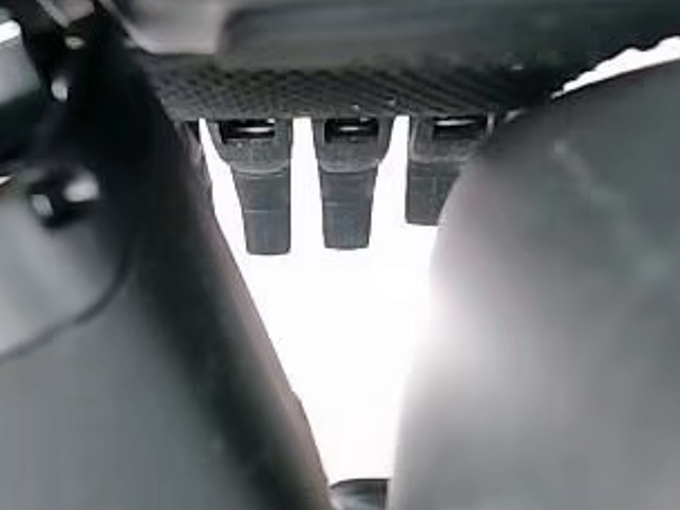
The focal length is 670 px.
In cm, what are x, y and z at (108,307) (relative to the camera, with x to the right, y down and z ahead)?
(-2.1, 0.5, 6.0)

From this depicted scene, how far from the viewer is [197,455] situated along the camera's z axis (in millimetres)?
70

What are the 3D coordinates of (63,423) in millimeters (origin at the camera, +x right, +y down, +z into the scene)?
(-27, 16, 62)

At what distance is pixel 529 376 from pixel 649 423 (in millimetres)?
16

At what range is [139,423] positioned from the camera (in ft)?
0.214

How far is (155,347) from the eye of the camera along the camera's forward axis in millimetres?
64

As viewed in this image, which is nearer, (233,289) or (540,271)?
(233,289)

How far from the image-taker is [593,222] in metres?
0.101

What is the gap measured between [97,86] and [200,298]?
0.022 m

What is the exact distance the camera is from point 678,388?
0.283 feet

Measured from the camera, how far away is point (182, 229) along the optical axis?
0.066 meters

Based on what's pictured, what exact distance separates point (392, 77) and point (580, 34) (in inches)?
0.75

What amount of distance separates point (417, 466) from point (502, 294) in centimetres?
2.8

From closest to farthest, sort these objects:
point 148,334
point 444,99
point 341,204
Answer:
point 148,334, point 444,99, point 341,204

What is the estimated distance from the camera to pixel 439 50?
0.229 feet

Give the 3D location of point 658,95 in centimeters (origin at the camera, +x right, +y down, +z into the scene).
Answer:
(4.4, -2.2, 10.4)

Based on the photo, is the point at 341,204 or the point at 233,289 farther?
the point at 341,204

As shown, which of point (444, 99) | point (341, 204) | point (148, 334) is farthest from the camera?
point (341, 204)

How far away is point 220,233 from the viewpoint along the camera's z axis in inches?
2.90

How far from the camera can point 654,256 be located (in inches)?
3.73

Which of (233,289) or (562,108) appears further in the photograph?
(562,108)

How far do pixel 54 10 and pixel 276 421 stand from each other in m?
0.049

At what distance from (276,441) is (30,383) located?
1.21 inches
